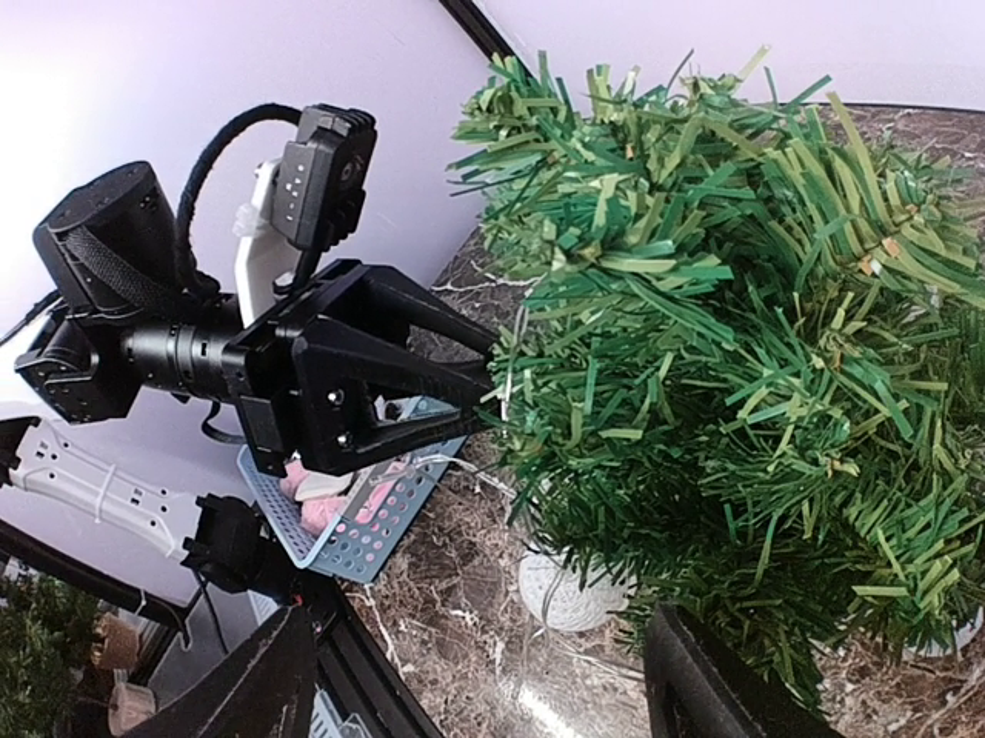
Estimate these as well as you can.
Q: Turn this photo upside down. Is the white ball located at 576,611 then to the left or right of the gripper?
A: Left
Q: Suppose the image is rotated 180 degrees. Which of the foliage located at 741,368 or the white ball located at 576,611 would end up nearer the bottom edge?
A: The foliage
